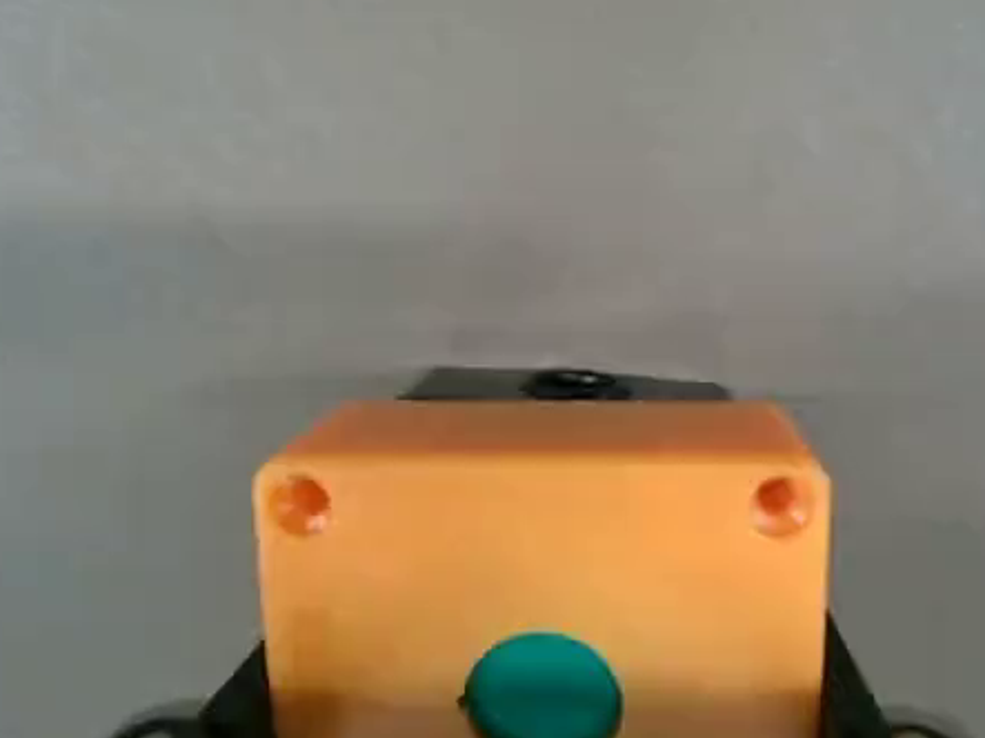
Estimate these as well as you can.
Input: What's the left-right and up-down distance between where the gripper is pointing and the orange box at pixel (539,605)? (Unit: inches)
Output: Just 0.0 inches left and 0.8 inches up.
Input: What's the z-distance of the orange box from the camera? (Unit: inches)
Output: 4.6 inches.
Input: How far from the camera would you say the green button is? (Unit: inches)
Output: It's roughly 4.6 inches from the lens.
